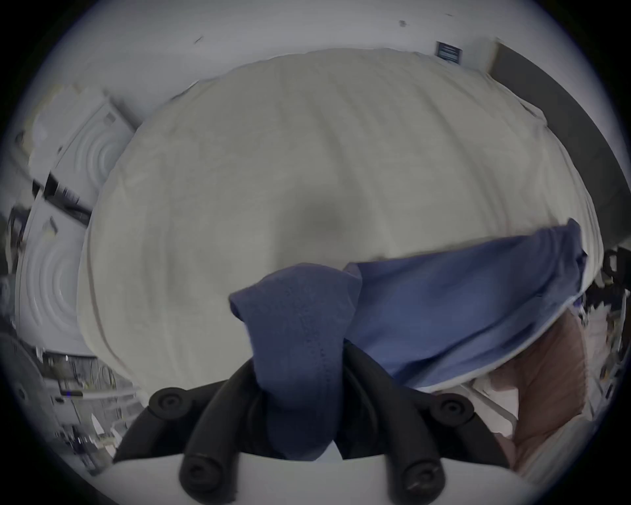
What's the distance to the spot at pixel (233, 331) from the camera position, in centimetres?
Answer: 19.6 cm
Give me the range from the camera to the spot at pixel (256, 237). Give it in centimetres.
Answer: 22.5 cm
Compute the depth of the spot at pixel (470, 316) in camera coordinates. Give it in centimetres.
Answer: 15.5 cm
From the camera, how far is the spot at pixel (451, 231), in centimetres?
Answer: 19.4 cm
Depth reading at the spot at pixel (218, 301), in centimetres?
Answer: 20.8 cm
